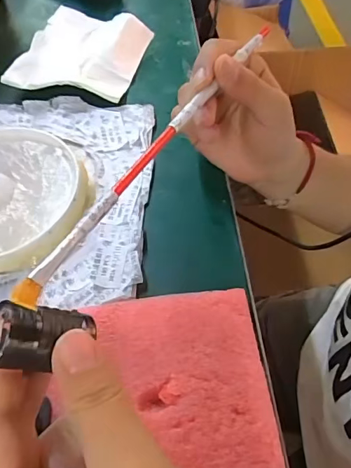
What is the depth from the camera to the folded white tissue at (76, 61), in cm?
39.1
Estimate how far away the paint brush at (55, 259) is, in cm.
21.9
